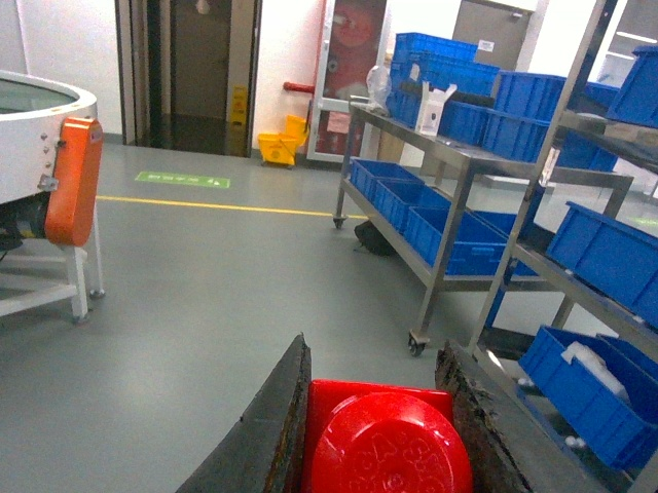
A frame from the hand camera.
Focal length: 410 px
whats closer to the camera the point at (x=489, y=138) or the point at (x=437, y=435)
=> point at (x=437, y=435)
The point at (x=279, y=376) vs the point at (x=552, y=243): is the first one farther from the camera? Yes or no?
=> No.
Is the point at (x=537, y=352) farther from the camera than the point at (x=403, y=222), or is it the other way around?
=> point at (x=403, y=222)
Compute the depth of the point at (x=537, y=388) in camera coordinates. In centimetres, please. Digits only.
=> 140
Kindly provide the distance between the point at (x=537, y=388) and the point at (x=552, y=243). In centimetres, please. Digits only.
=> 51
Calculate the distance from the point at (x=537, y=352) to the point at (x=437, y=435). In centimetres, please. Digits only.
=> 152
